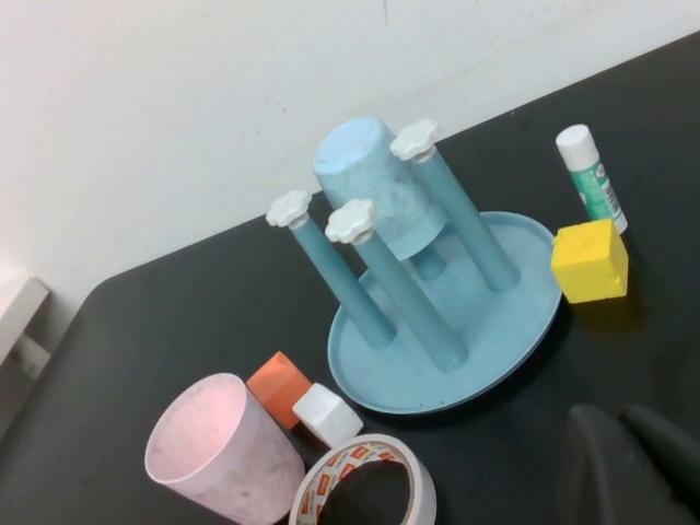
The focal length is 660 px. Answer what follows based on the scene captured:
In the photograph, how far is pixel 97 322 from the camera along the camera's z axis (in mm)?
762

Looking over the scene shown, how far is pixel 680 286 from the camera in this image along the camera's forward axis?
364mm

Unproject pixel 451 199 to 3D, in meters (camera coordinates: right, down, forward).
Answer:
(0.065, -0.042, 0.390)

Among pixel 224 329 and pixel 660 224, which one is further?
pixel 224 329

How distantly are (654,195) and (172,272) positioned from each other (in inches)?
20.01

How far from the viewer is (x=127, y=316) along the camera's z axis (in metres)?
0.729

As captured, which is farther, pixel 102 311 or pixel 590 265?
pixel 102 311

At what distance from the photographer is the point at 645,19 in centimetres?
51.0

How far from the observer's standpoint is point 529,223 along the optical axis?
0.445 m

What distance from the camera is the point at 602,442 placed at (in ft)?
0.318

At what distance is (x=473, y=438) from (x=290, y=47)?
1.286 feet

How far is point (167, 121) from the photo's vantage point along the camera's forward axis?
2.246ft

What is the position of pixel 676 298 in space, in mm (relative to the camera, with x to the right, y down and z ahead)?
(181, 15, 360)

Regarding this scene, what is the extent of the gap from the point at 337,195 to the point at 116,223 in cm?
50.1

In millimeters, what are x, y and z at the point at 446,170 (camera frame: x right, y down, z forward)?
(61, -58, 383)

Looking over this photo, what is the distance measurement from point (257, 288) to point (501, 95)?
0.279 m

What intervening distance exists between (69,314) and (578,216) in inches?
30.21

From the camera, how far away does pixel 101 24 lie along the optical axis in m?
0.619

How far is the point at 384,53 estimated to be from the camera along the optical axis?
1.906 ft

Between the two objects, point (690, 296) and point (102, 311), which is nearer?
point (690, 296)

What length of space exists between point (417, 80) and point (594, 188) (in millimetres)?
245
